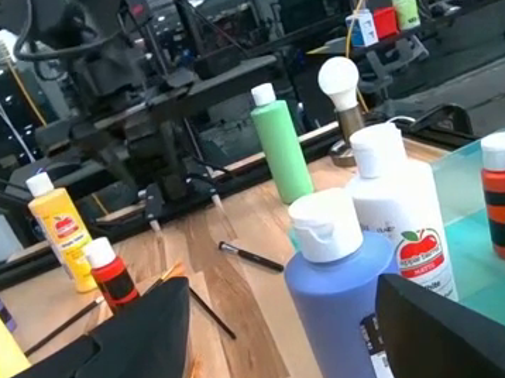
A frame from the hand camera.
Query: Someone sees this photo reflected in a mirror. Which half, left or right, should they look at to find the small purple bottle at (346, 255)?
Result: left
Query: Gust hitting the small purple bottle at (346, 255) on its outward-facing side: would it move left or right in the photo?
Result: left
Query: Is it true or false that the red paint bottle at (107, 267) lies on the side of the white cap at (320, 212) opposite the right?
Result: true
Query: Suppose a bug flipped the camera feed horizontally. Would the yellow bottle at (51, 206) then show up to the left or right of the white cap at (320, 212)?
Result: right
